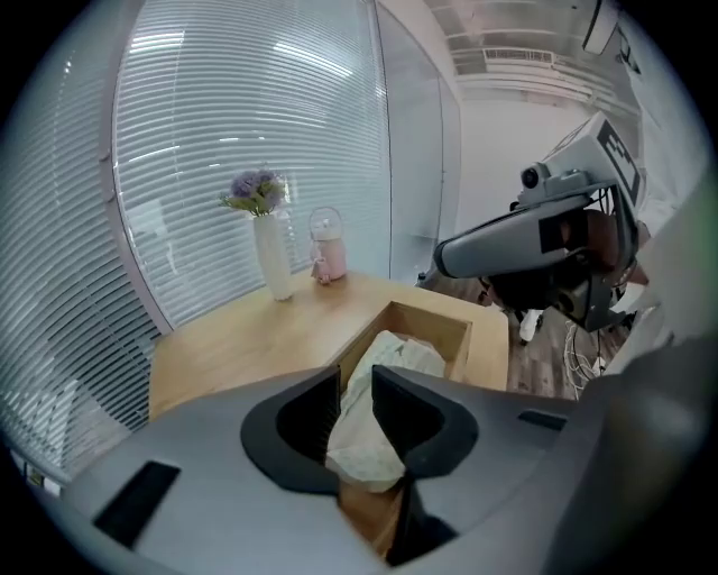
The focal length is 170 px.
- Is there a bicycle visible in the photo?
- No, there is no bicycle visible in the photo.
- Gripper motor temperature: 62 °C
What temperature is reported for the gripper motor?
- The reported gripper motor temperature is 62 °C.
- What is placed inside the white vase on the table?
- Purple flowers with green leaves.
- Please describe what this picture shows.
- The picture shows a gripper reaching toward a pale, crumpled item in an open wooden box on a light wooden table, with a white vase of flowers, a pink bottle, another robotic arm and window blinds in view.
- What's the camera's distance to the holder located at (450,328) (centimeters)? Return JSON.
- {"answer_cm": 19.8}
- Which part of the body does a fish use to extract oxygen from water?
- A fish uses its gills to extract oxygen from water.
